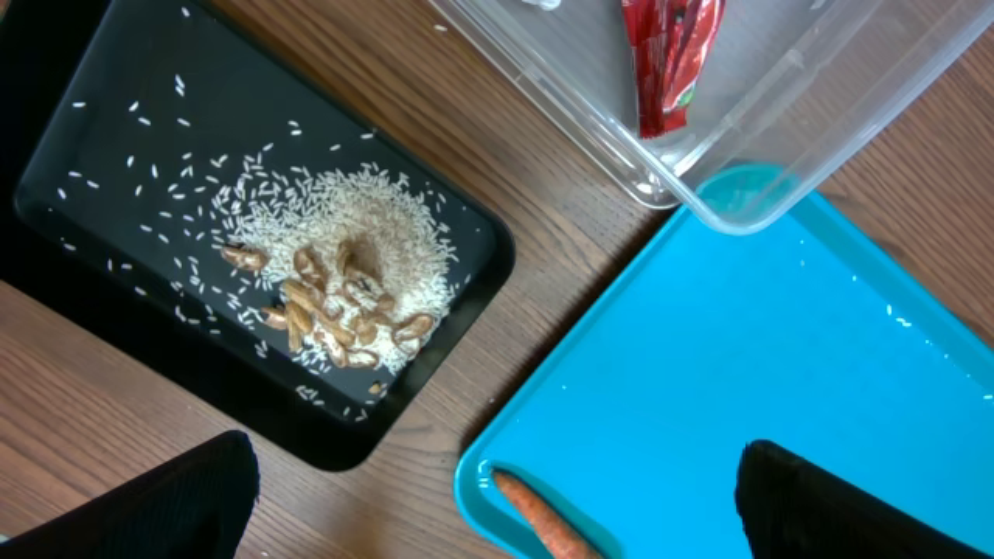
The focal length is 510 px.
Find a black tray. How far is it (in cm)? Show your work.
Location: (98, 53)
Endpoints: (112, 342), (304, 79)
Apparent size = √((304 - 112)² + (342 - 79)²) = 326 px
True size ≈ 19.0 cm
Depth = focal length × true size / apparent size = 510 × 19.0 / 326 = 29.7 cm
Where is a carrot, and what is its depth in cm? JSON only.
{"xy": [556, 536], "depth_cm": 33.9}
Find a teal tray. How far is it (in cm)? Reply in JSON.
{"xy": [768, 334], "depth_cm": 32.4}
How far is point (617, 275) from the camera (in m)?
0.316
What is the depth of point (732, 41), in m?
0.281
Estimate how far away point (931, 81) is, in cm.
18.9
